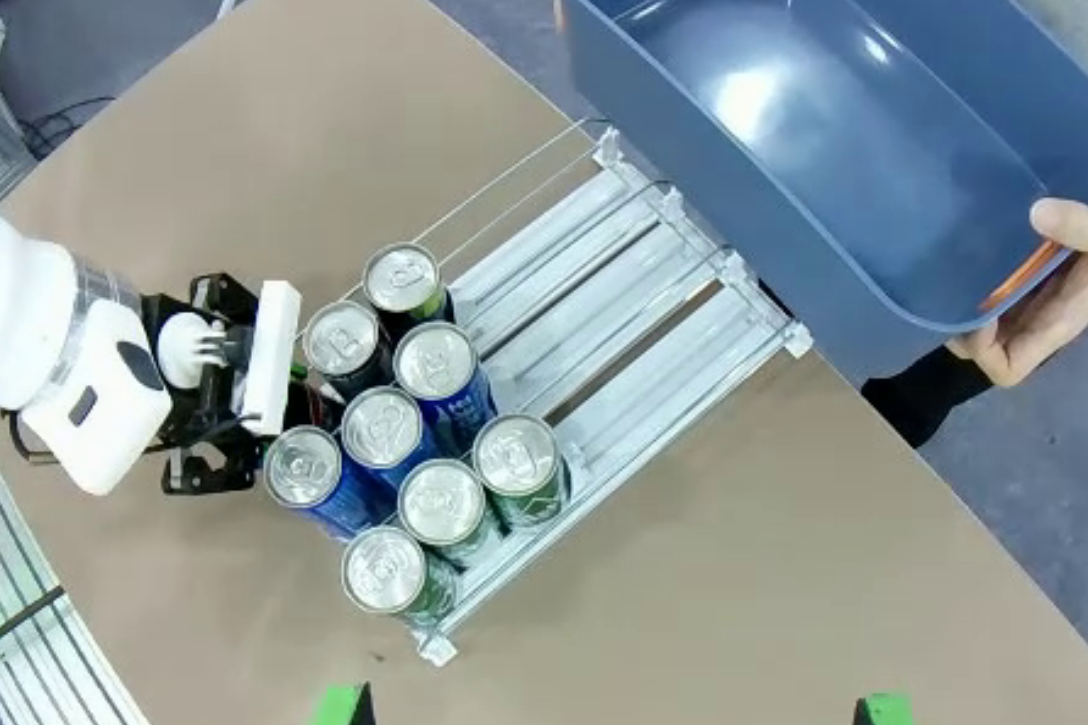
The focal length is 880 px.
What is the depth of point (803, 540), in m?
0.646
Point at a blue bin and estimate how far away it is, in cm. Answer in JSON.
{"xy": [840, 91], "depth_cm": 49.3}
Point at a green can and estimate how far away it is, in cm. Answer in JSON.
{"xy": [520, 467], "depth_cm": 51.5}
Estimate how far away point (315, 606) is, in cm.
63.8
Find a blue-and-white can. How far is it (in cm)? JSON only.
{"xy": [440, 369], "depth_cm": 53.0}
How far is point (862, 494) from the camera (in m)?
0.654
